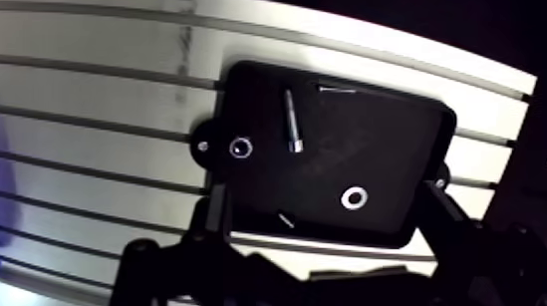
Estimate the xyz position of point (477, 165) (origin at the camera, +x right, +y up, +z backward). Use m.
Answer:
(0.207, -0.013, -0.347)

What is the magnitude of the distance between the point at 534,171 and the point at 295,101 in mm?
1708

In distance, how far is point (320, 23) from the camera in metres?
0.286

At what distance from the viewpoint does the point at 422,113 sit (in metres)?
0.317

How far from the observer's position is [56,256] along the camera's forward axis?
1.220 ft

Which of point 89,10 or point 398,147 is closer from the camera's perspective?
point 89,10

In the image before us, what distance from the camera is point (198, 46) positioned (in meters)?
0.288

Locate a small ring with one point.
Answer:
(239,148)

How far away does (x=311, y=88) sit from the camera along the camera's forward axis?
0.994ft

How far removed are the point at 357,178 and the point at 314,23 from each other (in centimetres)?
14.2

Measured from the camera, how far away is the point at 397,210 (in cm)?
35.7

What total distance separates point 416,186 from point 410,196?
0.48 inches

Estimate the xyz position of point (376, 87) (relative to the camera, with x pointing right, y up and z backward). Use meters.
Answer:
(0.085, 0.054, -0.307)

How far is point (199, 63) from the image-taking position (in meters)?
0.294

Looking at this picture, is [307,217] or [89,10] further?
[307,217]

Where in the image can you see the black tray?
[396,148]

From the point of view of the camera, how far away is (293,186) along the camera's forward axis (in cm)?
33.8

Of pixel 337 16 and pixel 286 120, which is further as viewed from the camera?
pixel 286 120

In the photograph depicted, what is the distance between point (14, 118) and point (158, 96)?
0.499 feet
